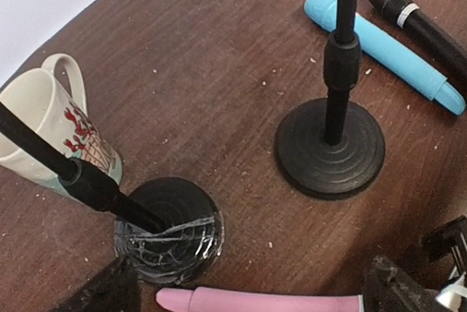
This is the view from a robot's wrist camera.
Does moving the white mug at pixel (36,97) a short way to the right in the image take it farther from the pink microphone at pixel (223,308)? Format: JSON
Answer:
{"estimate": "no"}
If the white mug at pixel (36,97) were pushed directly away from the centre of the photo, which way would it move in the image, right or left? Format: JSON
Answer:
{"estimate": "left"}
